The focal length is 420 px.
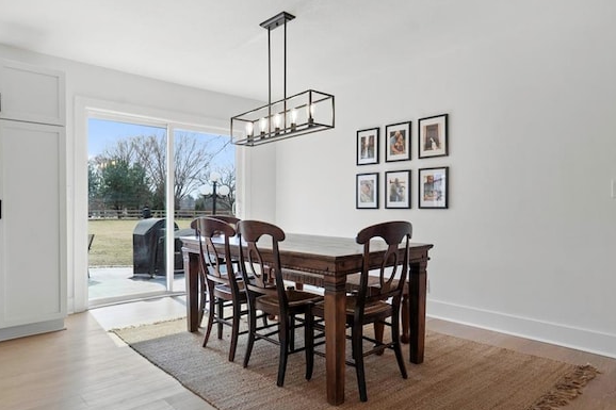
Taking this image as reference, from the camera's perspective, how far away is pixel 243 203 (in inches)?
213

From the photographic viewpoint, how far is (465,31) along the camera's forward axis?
128 inches

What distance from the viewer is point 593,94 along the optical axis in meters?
2.91

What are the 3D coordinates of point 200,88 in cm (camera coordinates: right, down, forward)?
(-126, -137, 493)

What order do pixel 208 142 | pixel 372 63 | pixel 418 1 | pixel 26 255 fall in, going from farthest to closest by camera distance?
pixel 208 142 > pixel 372 63 > pixel 26 255 > pixel 418 1

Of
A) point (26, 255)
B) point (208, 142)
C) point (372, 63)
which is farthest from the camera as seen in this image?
point (208, 142)

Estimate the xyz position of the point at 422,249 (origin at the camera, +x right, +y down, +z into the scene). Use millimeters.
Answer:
(730, 284, 2643)

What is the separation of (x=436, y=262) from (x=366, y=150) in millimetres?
1394

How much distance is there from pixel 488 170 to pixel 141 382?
2.99m

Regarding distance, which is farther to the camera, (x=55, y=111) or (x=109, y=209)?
(x=109, y=209)

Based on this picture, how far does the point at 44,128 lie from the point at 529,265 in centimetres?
396

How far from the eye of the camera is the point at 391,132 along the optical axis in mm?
4215

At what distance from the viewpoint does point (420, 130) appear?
3967mm

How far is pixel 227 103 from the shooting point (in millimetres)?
5198

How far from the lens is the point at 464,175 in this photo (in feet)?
12.0

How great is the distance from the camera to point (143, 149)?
467 centimetres

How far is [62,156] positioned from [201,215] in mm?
1850

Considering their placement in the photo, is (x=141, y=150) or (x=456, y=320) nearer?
(x=456, y=320)

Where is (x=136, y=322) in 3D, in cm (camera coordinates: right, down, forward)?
(-147, 101, 364)

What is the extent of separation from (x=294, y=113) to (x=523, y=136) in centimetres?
184

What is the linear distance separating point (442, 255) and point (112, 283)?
132 inches

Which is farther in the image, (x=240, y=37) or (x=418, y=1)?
(x=240, y=37)

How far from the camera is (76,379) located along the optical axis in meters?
2.44
